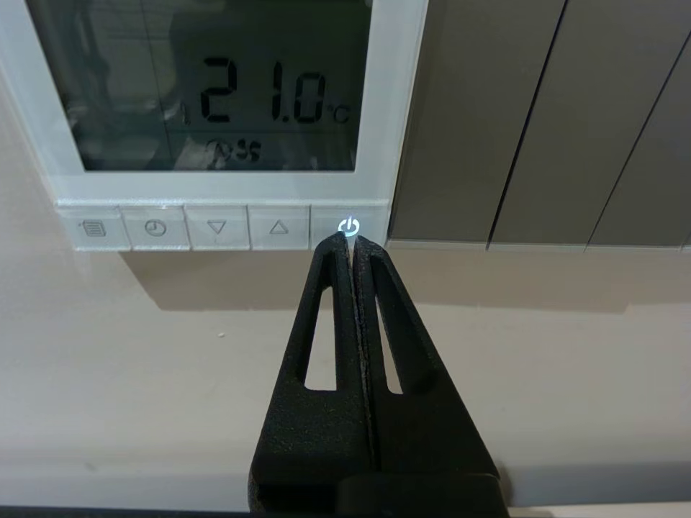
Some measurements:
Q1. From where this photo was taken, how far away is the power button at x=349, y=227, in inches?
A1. about 4.9 inches

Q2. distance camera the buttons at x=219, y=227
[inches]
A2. about 4.8 inches

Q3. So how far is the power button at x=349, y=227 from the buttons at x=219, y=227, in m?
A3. about 0.035 meters

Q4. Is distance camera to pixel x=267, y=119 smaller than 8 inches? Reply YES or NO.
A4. YES

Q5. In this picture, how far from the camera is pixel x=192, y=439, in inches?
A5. about 9.1 inches

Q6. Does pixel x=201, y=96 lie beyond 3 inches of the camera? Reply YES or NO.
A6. YES

